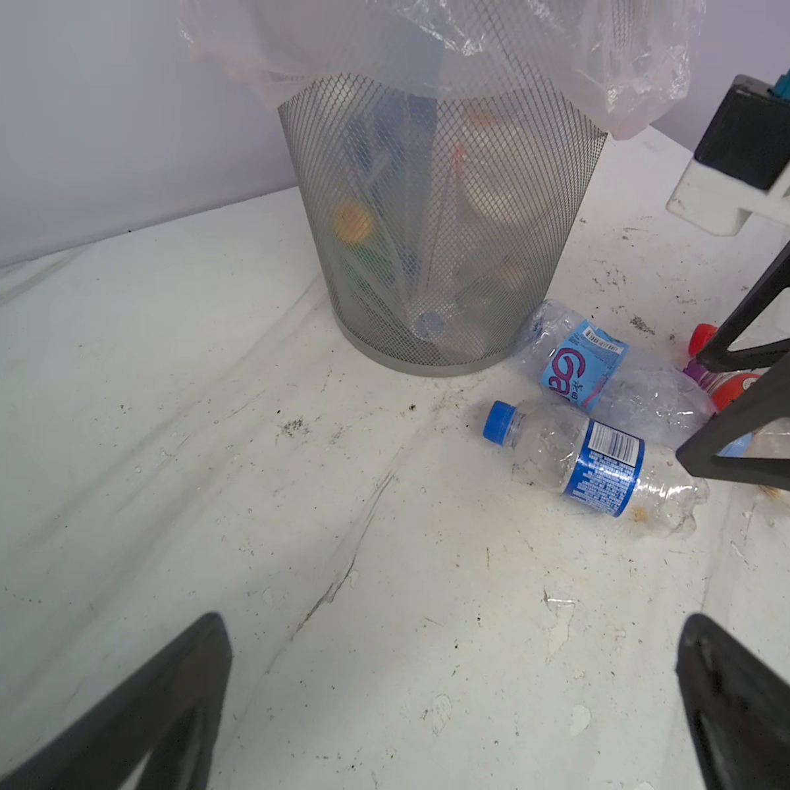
Determine how far the end effector tips are from the blue-capped bottle at (577,456). Measure in centimeters. approx. 23.5 centimetres
